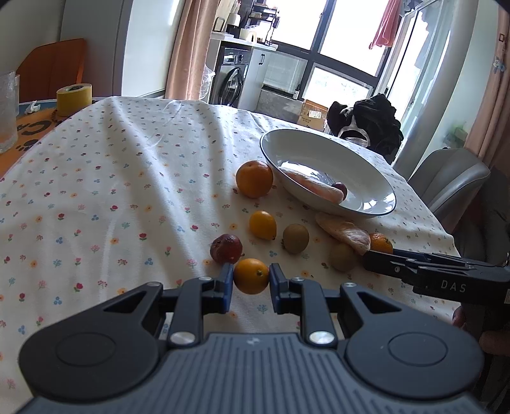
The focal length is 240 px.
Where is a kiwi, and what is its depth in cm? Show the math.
Position in the image: (296, 238)
Edges: (296, 223), (296, 253)
Size in pixels = 253 - 223 = 30 px
Actual size ≈ 2.8 cm
Depth = focal length * actual size / size in pixels = 240 * 2.8 / 30 = 22.4 cm
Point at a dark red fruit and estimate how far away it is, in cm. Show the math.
Position in the image: (227, 247)
Edges: (210, 249), (242, 249)
Size in pixels = 242 - 210 = 32 px
Actual size ≈ 2.5 cm
Depth = focal length * actual size / size in pixels = 240 * 2.5 / 32 = 18.8 cm
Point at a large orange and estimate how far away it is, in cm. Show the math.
Position in the image: (254, 177)
Edges: (254, 160), (254, 198)
Size in pixels = 198 - 160 = 38 px
Actual size ≈ 4.1 cm
Depth = focal length * actual size / size in pixels = 240 * 4.1 / 38 = 25.9 cm
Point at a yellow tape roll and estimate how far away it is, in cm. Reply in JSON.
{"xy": [73, 98], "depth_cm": 31.7}
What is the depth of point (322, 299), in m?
0.082
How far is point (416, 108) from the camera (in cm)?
116.9
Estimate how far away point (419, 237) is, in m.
0.300
